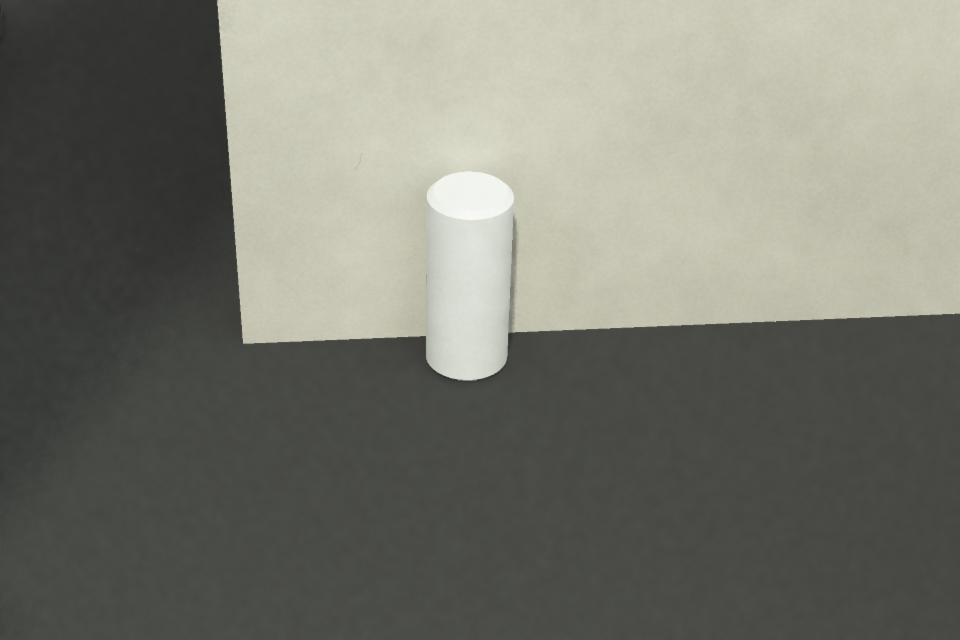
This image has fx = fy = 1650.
(1) Is it the spot at (955, 623) or the spot at (83, 326) that's closer to the camera?
Solution: spot at (955, 623)
(2) Is it the spot at (215, 48) or the spot at (691, 99) that's closer to the camera?
Solution: spot at (691, 99)
(3) what is distance of the cylinder located at (468, 274) to the camera
Report lengths in cm. A rough figure will do.
Solution: 34
(4) Tell me the distance from the camera to the spot at (422, 68). Report lengths in cm. A rough figure will do.
Solution: 33
